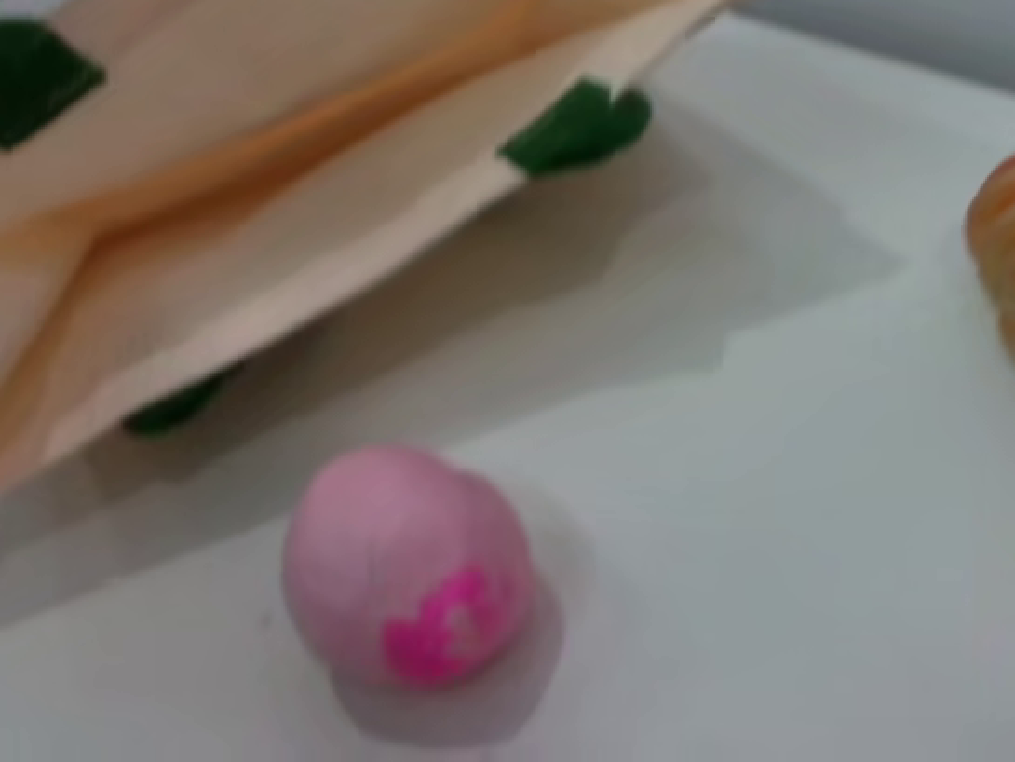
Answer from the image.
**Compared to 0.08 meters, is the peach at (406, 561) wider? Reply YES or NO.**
NO

